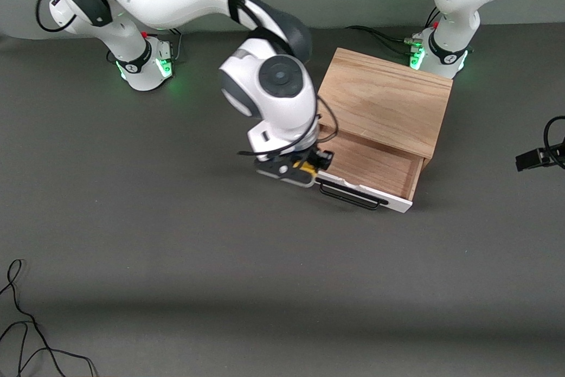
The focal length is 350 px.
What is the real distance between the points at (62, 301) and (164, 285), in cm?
29.5
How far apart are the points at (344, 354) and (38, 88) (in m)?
1.38
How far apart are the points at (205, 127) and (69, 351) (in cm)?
77.1
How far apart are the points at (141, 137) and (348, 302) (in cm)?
85.6
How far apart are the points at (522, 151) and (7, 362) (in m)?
1.64
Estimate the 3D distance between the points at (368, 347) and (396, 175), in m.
0.47
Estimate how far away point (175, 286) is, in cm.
102.4
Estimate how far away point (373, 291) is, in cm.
99.6
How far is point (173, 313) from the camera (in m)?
1.00
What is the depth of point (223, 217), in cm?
109.2
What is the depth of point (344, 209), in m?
1.08
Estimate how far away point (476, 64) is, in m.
1.24
